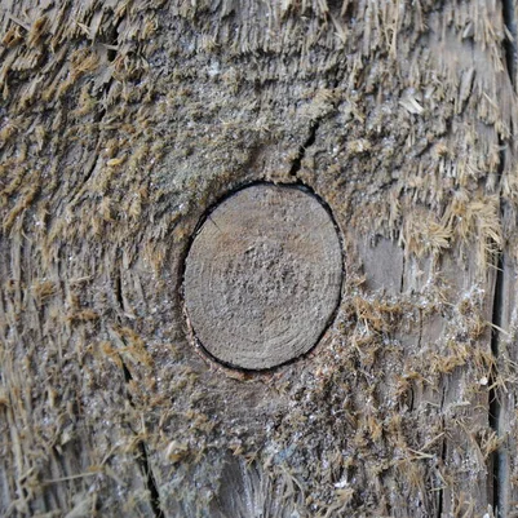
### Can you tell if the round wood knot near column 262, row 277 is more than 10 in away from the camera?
no

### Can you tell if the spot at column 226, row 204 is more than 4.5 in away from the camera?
yes

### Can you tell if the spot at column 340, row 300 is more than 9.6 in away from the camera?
no

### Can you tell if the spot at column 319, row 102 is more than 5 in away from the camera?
yes

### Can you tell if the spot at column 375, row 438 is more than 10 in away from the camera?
no

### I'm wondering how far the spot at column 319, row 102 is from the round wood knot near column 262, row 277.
The vector from the round wood knot near column 262, row 277 to the spot at column 319, row 102 has a length of 3 cm.

